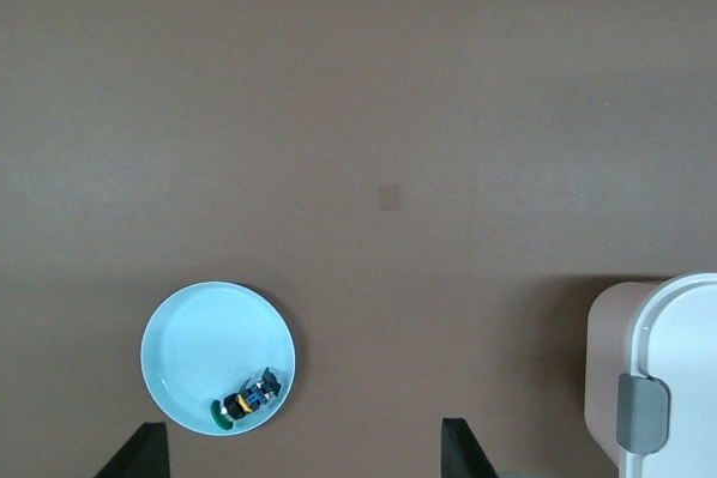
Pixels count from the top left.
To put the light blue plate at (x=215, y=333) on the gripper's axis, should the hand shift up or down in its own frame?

down

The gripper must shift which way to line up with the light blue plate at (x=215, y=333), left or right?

left

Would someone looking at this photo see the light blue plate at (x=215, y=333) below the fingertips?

no

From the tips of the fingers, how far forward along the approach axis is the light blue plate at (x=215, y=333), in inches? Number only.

15.4

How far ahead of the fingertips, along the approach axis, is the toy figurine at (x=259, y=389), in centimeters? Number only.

35.2

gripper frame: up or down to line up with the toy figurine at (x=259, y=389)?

down

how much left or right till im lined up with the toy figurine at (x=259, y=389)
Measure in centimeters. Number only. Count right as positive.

-7.9

